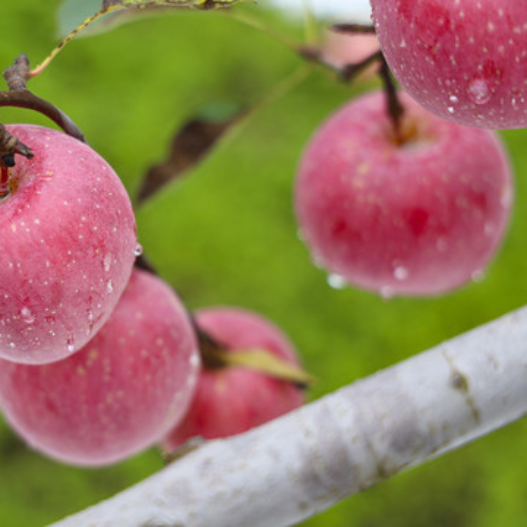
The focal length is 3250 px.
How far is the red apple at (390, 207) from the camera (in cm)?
125.5
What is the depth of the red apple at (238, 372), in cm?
128.7
